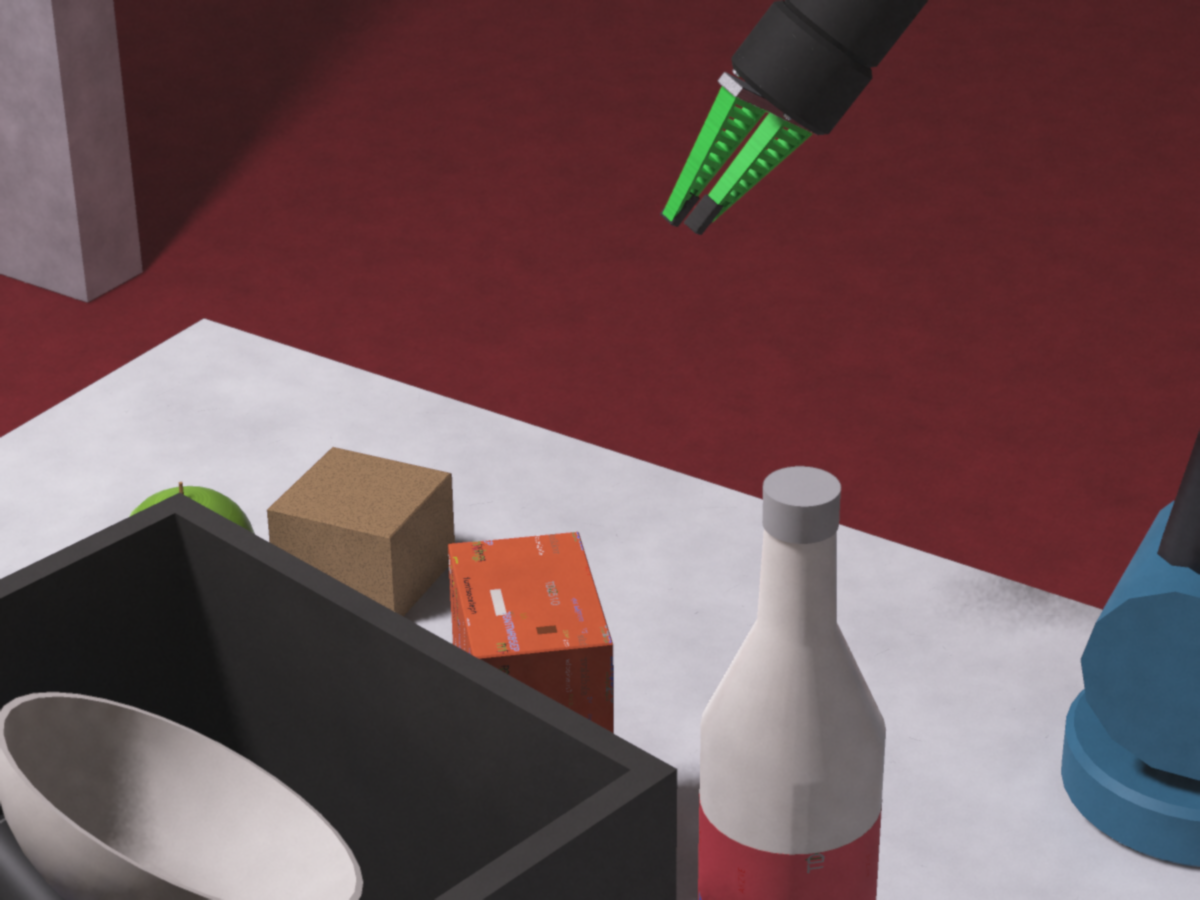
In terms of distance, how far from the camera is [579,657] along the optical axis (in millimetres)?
1164

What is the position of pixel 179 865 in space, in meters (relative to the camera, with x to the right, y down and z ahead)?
(-0.170, 0.168, 1.045)

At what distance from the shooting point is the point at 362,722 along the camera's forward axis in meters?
1.100

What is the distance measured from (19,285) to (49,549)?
1.896 meters

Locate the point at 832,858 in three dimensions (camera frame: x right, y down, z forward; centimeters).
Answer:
(9.5, 16.6, 104.9)

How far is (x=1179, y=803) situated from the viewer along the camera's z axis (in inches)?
49.42

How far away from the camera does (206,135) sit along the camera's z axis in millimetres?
3777

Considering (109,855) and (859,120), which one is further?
(859,120)

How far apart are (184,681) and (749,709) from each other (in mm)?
294

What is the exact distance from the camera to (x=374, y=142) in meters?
3.749

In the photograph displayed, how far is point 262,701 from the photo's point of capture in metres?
1.152

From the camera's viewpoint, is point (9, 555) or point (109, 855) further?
point (9, 555)

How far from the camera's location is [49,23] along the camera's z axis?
3.119m

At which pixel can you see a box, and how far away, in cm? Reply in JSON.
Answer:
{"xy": [369, 524], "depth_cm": 143.7}

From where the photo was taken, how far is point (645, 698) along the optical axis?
1.394 meters

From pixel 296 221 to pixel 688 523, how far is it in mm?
2055

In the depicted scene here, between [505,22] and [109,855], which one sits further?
[505,22]

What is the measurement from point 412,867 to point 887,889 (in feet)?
0.864
